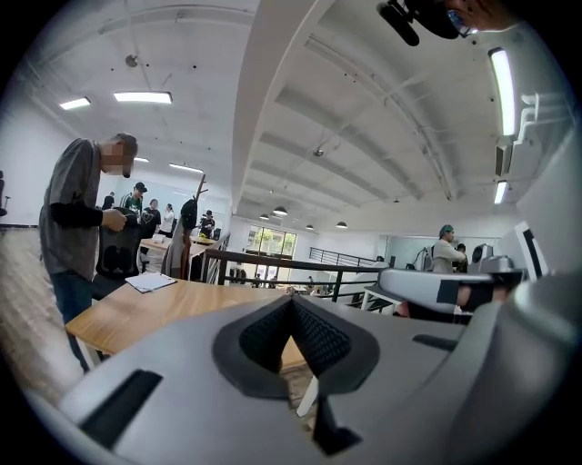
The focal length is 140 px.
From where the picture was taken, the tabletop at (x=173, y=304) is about 53cm away.
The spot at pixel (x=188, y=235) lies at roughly 115cm from the camera.
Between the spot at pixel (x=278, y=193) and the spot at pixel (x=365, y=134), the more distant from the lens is the spot at pixel (x=278, y=193).
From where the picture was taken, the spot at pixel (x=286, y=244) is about 678cm away.
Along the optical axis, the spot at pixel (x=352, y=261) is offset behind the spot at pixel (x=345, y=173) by 199cm.
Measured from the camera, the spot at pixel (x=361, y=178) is 415cm away.
